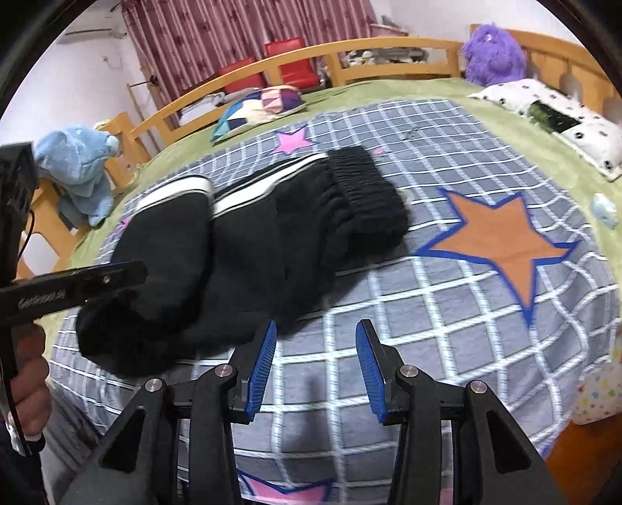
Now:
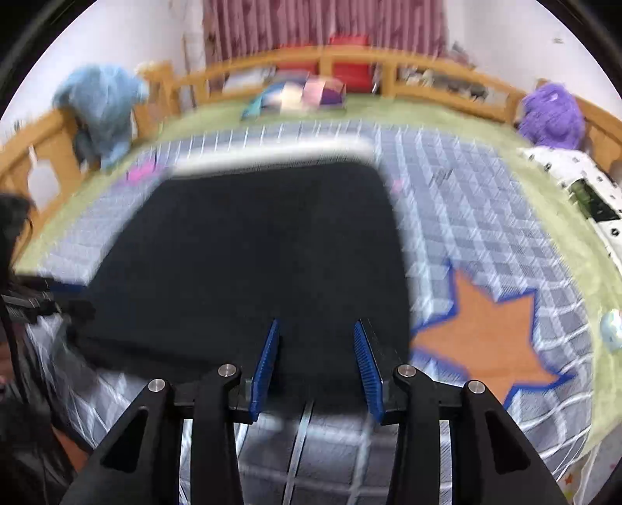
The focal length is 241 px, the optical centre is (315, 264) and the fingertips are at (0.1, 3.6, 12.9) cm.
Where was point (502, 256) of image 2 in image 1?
[483, 176]
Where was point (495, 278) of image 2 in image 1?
[483, 191]
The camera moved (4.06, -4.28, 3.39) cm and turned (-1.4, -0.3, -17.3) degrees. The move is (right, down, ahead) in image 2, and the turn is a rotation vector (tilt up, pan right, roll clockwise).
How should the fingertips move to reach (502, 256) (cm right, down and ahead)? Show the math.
Same point in image 1: (483, 176)
Lens distortion: too large to triangulate
Depth ≈ 21.7 cm
Right of the camera ≈ 21.6 cm
Down from the camera ≈ -0.9 cm
Offset = (right, down, depth) - fingertips = (21.6, -0.9, 21.7) - (0.1, 3.6, 12.9) = (21.5, -4.5, 8.8) cm
If I closed now, would that point be between the fingertips? no
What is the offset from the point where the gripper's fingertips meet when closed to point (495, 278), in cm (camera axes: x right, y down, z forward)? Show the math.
Same point in image 1: (483, 191)
Lens distortion: too large to triangulate
Depth ≈ 19.9 cm
Right of the camera ≈ 18.8 cm
Down from the camera ≈ 1.4 cm
Offset = (right, down, depth) - fingertips = (18.8, 1.4, 19.9) - (0.1, 3.6, 12.9) = (18.7, -2.2, 7.0) cm
If I closed now, would that point be between the fingertips? no
